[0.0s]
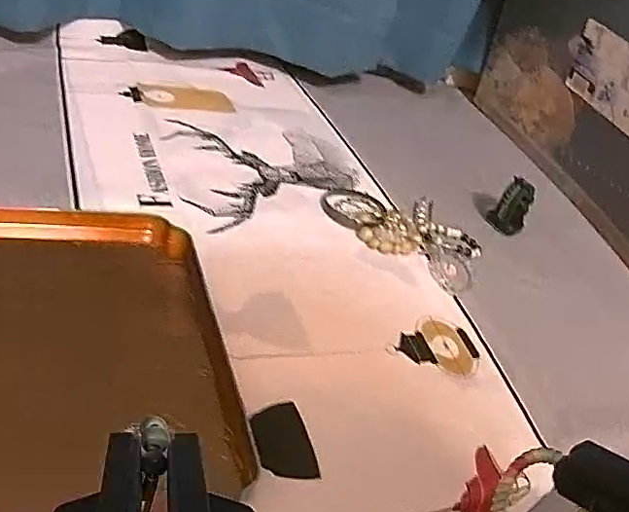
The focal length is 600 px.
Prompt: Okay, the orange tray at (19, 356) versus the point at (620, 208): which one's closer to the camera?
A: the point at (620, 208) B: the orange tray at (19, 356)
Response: B

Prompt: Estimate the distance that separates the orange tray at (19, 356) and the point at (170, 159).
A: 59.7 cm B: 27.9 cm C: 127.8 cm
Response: B

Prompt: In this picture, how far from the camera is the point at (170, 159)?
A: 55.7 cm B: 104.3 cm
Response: A

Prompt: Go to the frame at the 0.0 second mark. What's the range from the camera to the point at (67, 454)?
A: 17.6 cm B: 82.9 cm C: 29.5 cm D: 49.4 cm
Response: C

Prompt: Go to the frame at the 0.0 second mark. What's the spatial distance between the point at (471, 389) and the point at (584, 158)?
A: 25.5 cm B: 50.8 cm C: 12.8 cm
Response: B

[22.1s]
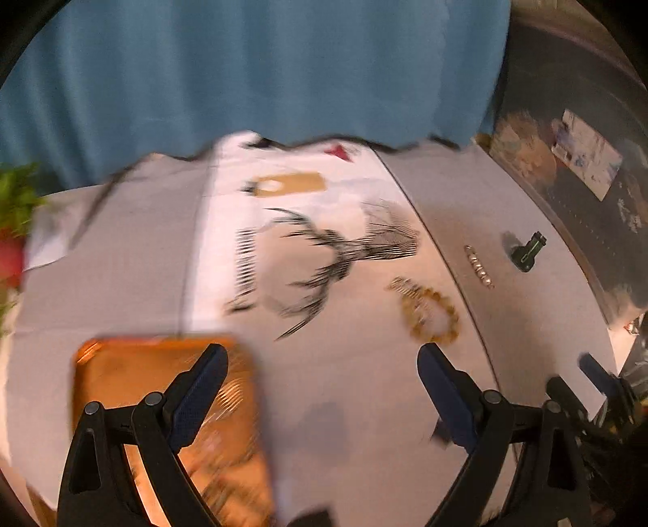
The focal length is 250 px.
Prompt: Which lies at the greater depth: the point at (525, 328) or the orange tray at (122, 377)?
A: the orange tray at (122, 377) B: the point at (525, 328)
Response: B

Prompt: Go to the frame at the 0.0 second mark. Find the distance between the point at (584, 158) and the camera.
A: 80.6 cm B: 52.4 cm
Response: A

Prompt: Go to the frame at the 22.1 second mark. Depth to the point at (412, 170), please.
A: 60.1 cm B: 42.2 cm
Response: B

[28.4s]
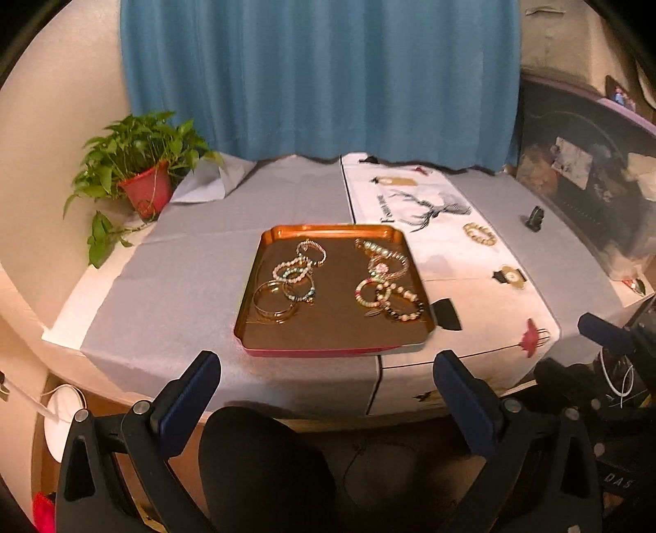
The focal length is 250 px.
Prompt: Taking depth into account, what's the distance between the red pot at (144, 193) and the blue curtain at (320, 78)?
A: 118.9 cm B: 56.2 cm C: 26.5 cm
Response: B

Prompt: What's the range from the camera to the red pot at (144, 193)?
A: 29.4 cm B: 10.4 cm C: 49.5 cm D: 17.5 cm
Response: C

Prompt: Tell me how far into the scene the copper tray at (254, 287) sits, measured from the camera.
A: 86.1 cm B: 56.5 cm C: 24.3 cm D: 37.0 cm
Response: D

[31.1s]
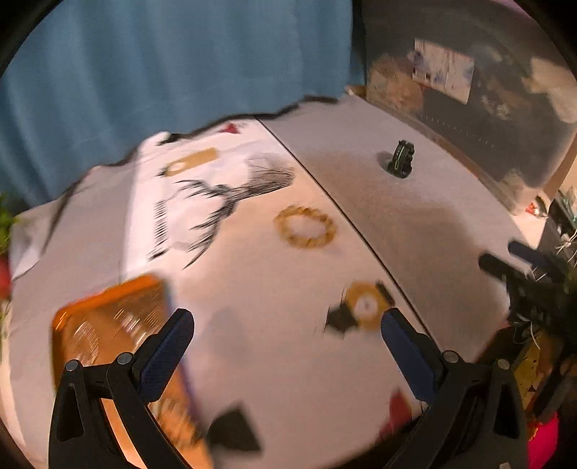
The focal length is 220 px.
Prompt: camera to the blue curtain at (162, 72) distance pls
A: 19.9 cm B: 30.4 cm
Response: B

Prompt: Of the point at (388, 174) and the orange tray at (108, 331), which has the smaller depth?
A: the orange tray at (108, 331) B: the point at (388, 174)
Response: A

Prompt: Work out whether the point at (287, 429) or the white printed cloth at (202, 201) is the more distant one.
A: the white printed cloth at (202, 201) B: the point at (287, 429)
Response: A

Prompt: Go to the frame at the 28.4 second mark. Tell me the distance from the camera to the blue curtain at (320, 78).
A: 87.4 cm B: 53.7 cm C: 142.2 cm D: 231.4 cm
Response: B

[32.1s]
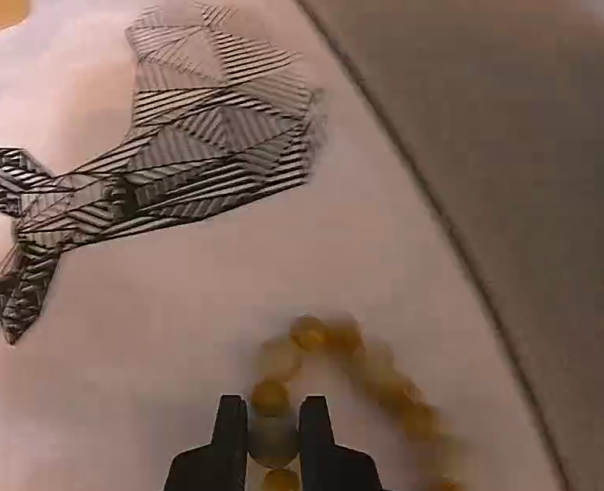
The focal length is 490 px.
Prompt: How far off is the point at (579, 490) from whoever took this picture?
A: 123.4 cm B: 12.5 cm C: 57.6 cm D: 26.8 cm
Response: B

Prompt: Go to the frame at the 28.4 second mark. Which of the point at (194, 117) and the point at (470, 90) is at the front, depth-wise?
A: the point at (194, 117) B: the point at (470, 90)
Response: B

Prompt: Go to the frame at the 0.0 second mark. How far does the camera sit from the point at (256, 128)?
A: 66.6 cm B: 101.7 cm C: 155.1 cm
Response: A

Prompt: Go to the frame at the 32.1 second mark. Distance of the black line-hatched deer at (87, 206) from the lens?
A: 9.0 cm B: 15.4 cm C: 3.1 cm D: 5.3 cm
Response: B

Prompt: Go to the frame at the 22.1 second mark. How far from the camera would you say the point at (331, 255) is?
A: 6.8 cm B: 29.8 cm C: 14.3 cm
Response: B

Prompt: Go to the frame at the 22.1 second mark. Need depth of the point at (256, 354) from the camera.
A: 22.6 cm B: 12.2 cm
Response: A

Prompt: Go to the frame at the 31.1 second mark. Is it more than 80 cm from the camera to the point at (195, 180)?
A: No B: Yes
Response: A

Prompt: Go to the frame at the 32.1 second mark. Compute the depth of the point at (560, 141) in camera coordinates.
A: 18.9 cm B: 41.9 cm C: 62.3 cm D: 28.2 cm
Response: A

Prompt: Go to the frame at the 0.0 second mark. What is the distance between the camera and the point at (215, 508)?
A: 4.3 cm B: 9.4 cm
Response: B

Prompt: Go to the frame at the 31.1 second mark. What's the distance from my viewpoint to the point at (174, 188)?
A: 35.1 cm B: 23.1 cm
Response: A

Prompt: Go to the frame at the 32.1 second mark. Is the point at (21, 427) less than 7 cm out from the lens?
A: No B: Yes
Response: A

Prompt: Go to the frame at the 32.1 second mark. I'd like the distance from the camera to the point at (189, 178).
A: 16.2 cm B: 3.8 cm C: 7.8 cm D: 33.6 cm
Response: A

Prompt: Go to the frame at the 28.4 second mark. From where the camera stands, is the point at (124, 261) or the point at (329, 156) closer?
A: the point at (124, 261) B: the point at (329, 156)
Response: A

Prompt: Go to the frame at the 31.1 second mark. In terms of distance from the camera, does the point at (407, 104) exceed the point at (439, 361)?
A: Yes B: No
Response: A

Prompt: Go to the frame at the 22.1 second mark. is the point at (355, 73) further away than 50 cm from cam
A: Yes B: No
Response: B

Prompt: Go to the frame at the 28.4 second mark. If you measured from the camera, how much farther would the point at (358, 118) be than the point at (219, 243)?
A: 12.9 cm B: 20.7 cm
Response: B

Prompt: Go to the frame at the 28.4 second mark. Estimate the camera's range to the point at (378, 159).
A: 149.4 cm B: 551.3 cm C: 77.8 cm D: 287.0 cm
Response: C

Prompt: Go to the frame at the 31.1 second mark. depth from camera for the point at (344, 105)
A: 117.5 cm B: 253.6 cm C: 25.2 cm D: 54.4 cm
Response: D

